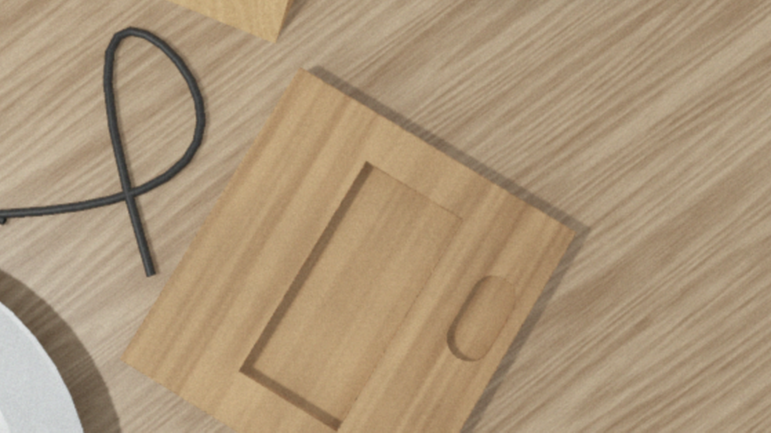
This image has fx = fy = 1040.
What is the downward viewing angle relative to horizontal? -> 87°
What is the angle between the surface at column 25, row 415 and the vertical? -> 70°
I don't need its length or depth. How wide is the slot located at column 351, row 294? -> 4 cm
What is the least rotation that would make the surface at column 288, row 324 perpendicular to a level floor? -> 90°
